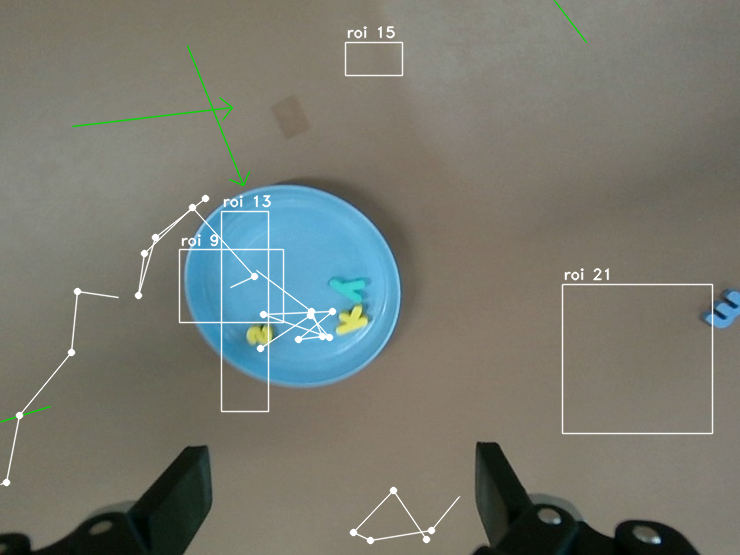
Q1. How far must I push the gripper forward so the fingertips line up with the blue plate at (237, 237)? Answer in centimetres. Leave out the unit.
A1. 25.5

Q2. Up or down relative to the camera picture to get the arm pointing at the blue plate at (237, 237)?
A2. up

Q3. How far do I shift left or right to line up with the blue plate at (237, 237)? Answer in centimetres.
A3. left by 11.5

